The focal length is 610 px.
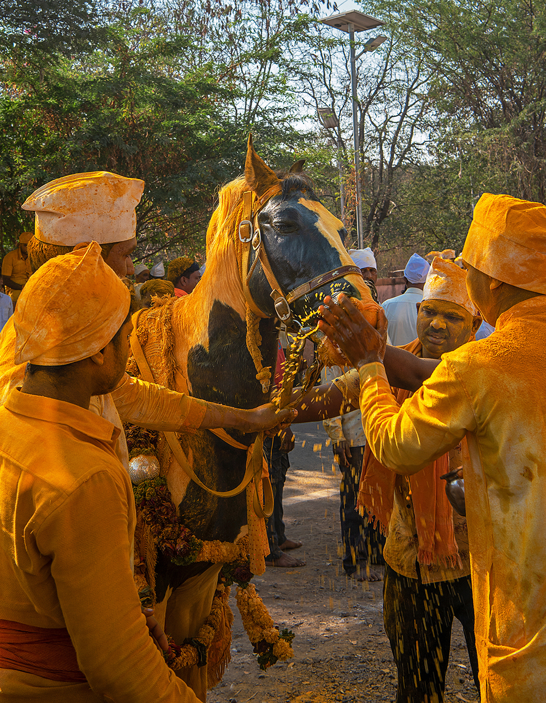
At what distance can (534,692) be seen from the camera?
176 cm

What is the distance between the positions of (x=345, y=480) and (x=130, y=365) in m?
4.22

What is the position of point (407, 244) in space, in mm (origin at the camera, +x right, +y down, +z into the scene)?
(5349, -4242, 24094)

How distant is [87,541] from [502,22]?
72.8 ft

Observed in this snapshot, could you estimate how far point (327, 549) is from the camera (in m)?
6.84

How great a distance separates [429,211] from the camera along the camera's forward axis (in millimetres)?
22141

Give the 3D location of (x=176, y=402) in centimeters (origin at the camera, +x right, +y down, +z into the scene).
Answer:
(-42, 22, 262)

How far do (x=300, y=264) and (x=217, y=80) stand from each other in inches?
489

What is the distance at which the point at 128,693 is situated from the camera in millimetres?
1381

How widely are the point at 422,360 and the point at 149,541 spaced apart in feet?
5.12

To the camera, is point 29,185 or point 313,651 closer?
point 313,651

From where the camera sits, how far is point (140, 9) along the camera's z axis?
495 inches

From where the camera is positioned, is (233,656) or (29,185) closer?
(233,656)

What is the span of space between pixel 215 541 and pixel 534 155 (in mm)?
19308

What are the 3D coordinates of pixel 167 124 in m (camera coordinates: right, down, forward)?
(-2.02, -4.34, 11.60)

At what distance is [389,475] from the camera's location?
327cm

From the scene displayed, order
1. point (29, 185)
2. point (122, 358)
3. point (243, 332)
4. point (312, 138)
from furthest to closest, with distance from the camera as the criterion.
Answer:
point (312, 138) > point (29, 185) > point (243, 332) > point (122, 358)

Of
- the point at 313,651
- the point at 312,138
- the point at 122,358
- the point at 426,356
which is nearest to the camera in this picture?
the point at 122,358

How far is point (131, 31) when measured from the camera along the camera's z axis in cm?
1180

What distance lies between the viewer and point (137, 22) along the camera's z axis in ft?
46.8

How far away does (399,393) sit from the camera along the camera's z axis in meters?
3.37

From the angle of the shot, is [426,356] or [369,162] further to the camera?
[369,162]

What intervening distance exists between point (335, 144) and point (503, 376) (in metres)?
21.2
